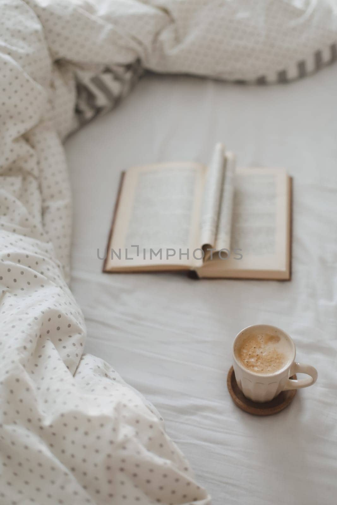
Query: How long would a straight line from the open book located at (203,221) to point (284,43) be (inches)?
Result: Just about 15.9 inches.
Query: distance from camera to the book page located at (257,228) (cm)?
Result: I'd estimate 113.0 centimetres.
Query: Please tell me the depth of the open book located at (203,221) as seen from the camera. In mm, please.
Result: It's 1102 millimetres away.
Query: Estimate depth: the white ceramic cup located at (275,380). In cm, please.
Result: It's 90.7 centimetres away.
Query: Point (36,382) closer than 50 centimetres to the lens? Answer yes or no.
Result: No.
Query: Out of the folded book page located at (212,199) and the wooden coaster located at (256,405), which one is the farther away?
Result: Probably the folded book page.
